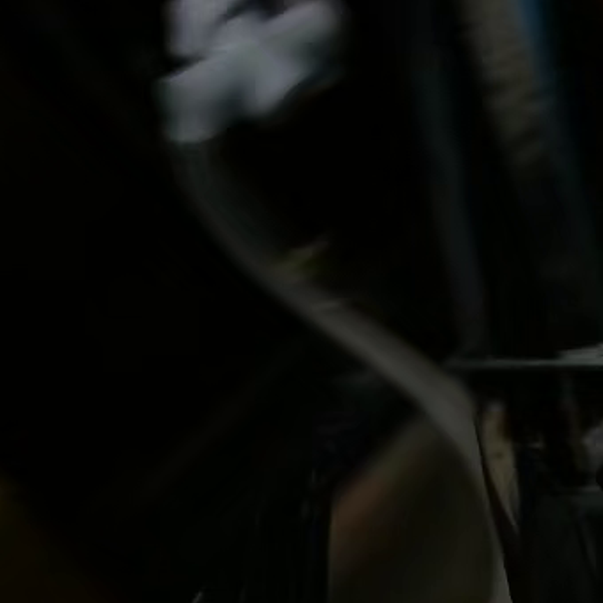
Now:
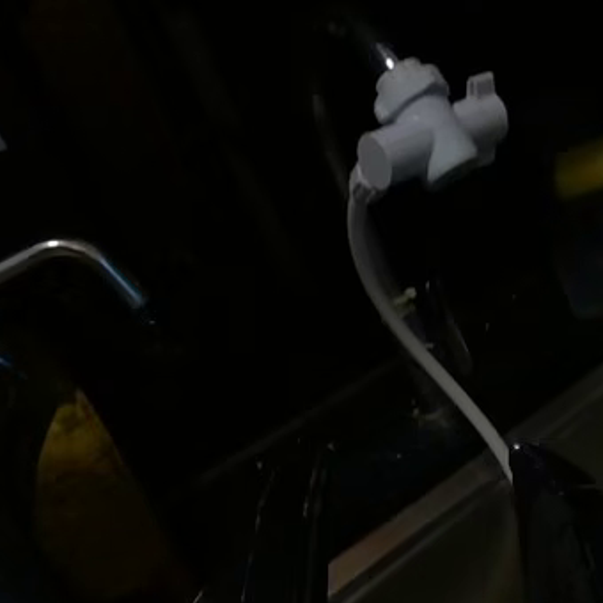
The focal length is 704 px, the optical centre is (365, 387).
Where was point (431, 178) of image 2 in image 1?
[264, 112]
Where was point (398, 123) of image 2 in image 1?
[208, 57]
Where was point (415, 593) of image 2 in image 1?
[378, 574]
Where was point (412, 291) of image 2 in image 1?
[307, 252]
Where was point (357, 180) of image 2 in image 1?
[180, 135]
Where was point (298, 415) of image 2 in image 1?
[217, 413]
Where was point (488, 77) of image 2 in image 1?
out of view
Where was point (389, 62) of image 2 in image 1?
out of view
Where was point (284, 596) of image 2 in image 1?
on the gripper
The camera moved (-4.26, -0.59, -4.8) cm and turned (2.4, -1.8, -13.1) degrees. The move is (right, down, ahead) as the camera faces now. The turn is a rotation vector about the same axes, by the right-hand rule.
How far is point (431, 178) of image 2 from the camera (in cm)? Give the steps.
In image 1: (264, 112)
Lens distortion: small
With the camera's turn undone = (264, 112) rotated by (-2.4, 1.8, 13.1) degrees = (348, 133)
Disparity in x = 348 - 431 = -83 px
Pixels from centre = 348 - 365 = -17 px
Depth = (focal length × move right - pixels from centre × move ahead) / disparity = (704 × (-4.26) - (-17) × (-4.8)) / (-83) = (-2999.04 - 81.6) / (-83) = -3080.64 / (-83) = 37.1 cm
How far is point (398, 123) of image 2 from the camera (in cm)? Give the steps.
In image 1: (208, 57)
Lens distortion: small
With the camera's turn undone = (208, 57) rotated by (-2.4, 1.8, 13.1) degrees = (307, 70)
Disparity in x = 307 - 398 = -91 px
Pixels from centre = 307 - 365 = -58 px
Depth = (focal length × move right - pixels from centre × move ahead) / disparity = (704 × (-4.26) - (-58) × (-4.8)) / (-91) = (-2999.04 - 278.4) / (-91) = -3277.44 / (-91) = 36.0 cm
